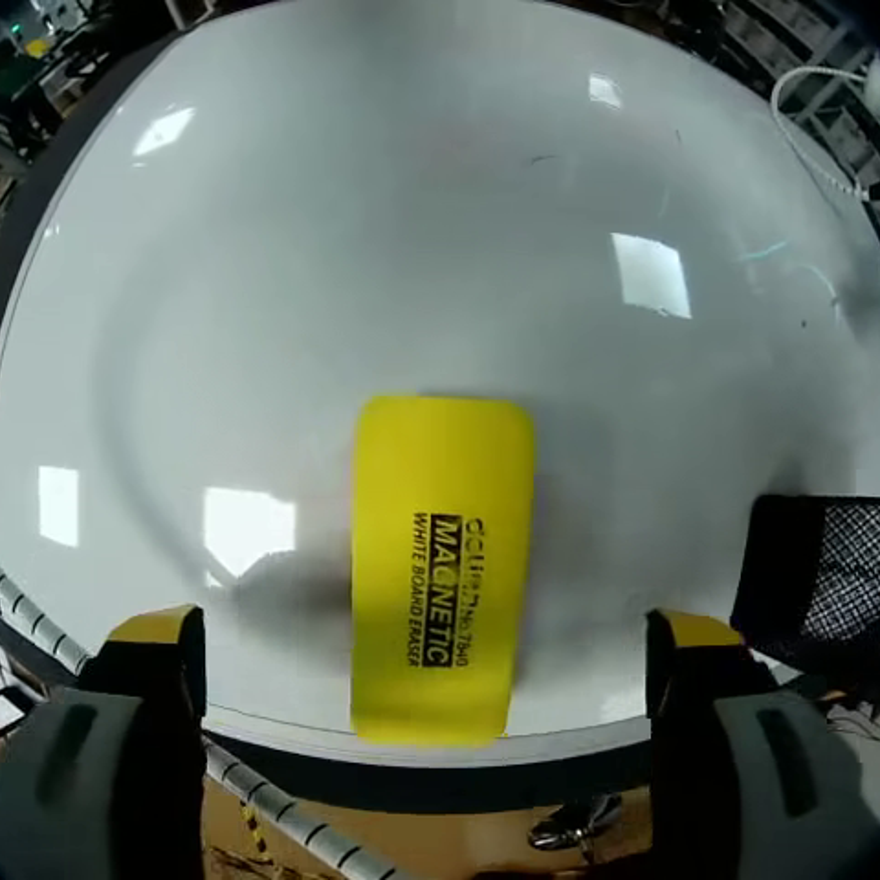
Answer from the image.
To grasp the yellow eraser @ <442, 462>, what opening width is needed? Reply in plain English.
About 46 mm.
